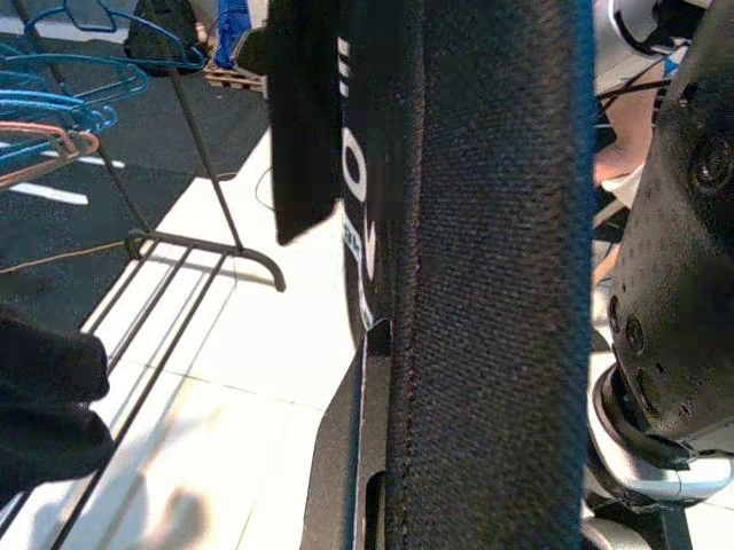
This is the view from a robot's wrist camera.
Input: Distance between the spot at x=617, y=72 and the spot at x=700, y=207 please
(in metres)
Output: approx. 0.257 metres
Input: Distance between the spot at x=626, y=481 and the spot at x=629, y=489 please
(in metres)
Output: approx. 0.008 metres
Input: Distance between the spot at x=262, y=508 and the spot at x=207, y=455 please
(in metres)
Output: approx. 0.163 metres
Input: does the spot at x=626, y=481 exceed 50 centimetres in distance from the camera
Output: no
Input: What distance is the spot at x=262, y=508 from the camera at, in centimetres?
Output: approx. 90.0 centimetres
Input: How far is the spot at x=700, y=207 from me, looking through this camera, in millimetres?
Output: approx. 132 millimetres
